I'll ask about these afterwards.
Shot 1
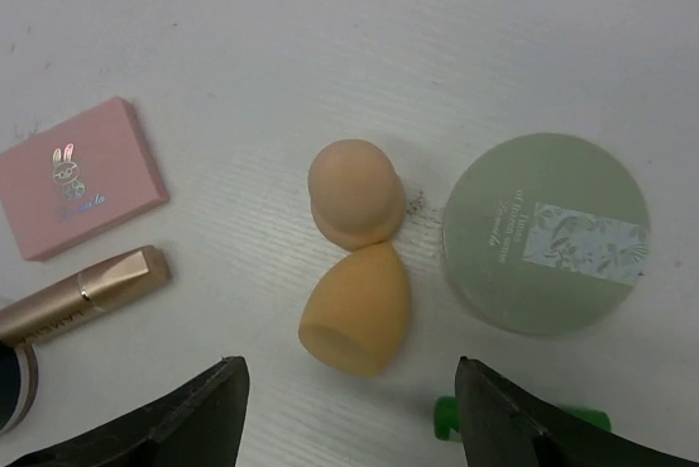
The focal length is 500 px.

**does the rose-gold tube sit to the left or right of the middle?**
left

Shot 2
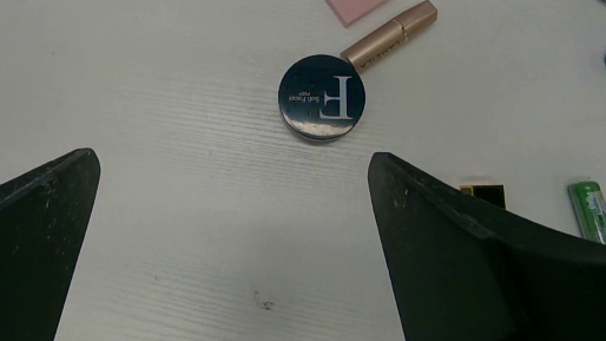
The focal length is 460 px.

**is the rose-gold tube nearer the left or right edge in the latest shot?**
right

